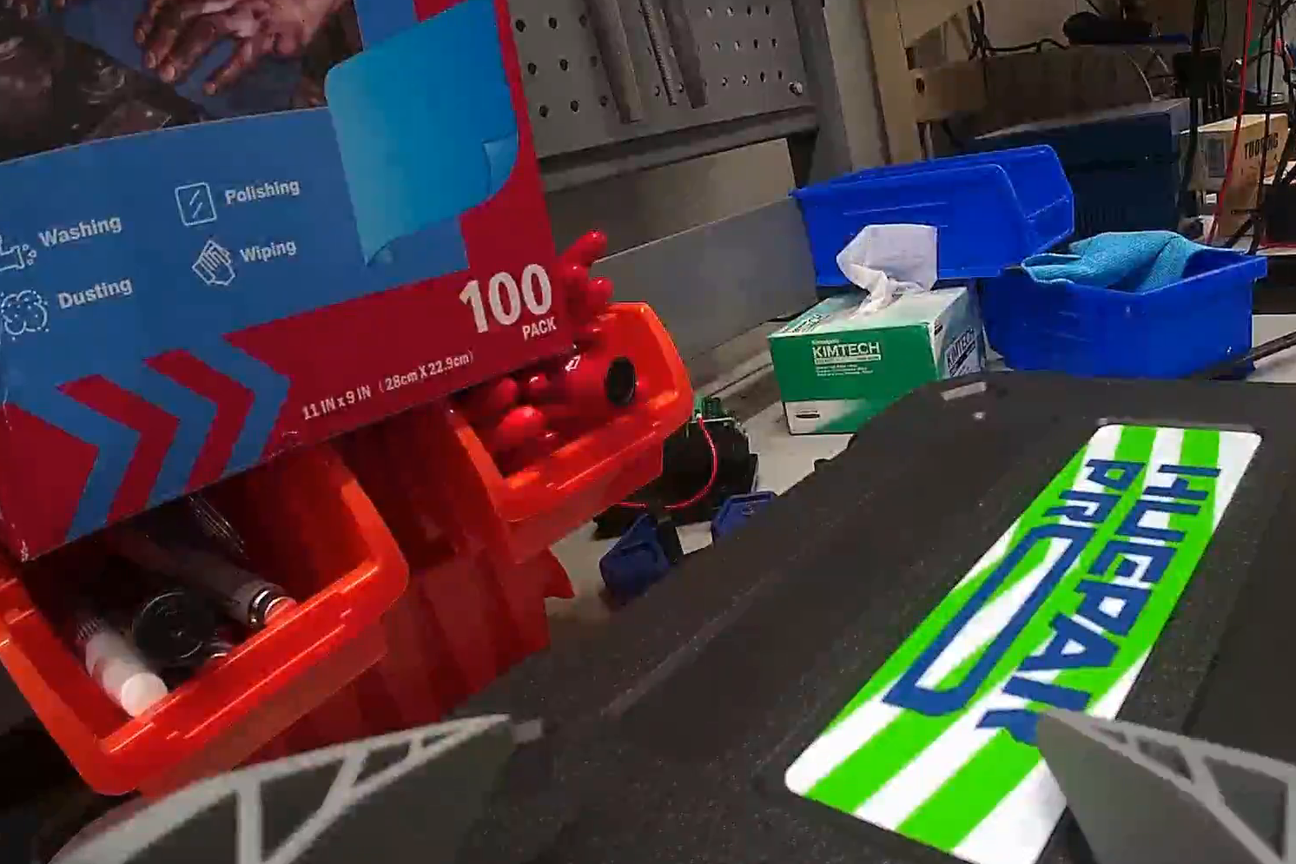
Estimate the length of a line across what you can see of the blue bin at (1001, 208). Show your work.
Physical size ≈ 8.4 cm
Edges: (928, 160), (946, 280)
Apparent size = √((946 − 928)² + (280 − 160)²) = 121 px
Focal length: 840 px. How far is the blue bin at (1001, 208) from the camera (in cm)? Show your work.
Distance from the camera = focal length × physical size / apparent size = 840 × 8.4 / 121 = 58.3 cm
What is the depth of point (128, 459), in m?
0.19
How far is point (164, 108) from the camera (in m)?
0.18
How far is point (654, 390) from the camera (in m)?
0.34
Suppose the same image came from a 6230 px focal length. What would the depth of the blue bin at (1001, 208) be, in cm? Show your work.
Distance from the camera = focal length × physical size / apparent size = 6230 × 8.4 / 121 = 432.5 cm
